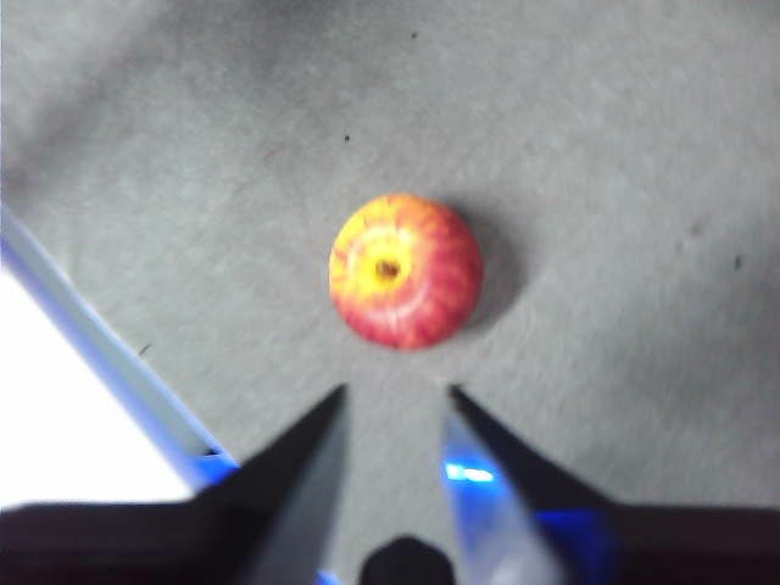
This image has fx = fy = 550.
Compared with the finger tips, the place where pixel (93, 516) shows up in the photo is lower.
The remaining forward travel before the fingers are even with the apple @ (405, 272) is 12 cm.
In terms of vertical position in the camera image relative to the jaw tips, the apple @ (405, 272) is further up.
